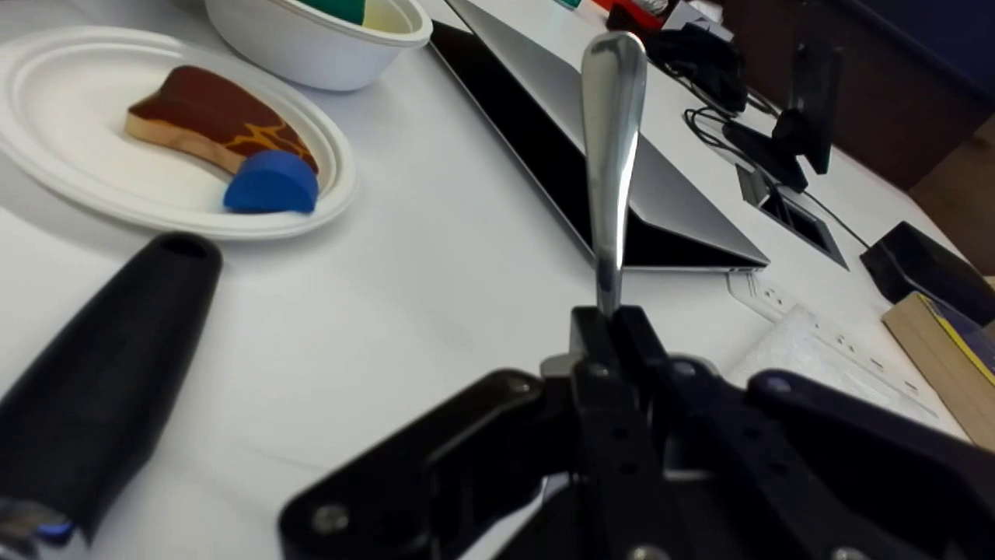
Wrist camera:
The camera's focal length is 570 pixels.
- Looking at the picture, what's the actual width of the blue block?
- The width across the blue block works out to 0.035 m.
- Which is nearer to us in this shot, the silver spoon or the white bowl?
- Between the silver spoon and the white bowl, the one that comes first in depth is the silver spoon.
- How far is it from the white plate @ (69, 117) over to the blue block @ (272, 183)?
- The distance of the white plate from the blue block is about 0.090 m.
